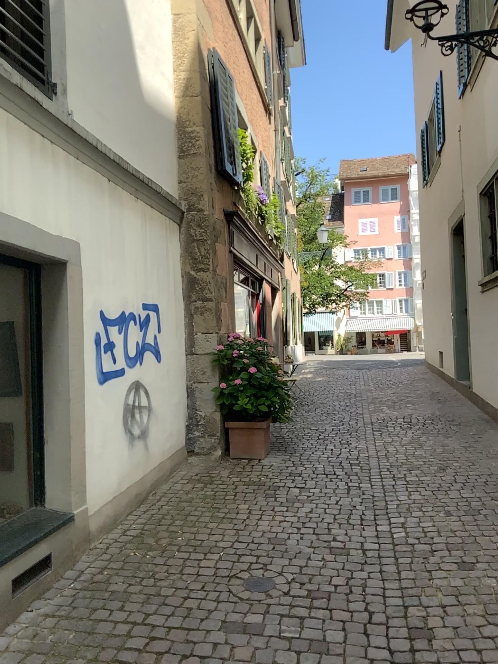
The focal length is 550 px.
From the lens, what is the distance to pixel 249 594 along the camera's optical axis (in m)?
3.04

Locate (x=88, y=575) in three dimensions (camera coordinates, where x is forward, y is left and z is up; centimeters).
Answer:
(328, 96, -146)

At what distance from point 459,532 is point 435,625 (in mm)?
1180

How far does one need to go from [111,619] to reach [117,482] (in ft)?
4.53

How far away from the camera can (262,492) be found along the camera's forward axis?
4750mm

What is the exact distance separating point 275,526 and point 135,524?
40.6 inches

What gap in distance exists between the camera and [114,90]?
4492mm

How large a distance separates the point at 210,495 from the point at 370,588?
1.91 m

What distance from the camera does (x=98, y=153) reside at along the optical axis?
4.03 meters

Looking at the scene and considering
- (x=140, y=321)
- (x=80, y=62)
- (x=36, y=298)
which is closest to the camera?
(x=36, y=298)

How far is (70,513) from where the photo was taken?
3.48 metres

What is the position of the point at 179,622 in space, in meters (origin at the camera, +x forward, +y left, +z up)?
(2.77, 0.36, -1.47)

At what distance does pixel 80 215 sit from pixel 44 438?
1.49m

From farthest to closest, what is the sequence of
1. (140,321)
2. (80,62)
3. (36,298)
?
(140,321) > (80,62) > (36,298)

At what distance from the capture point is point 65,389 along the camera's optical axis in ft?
11.6

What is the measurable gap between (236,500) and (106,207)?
255 centimetres

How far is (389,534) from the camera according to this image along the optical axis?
3.80m

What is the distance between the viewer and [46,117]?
3.31 meters

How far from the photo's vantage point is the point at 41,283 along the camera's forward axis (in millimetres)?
3570

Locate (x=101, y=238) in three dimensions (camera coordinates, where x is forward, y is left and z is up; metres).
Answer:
(4.03, 1.09, 0.67)

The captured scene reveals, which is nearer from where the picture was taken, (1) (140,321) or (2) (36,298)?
(2) (36,298)
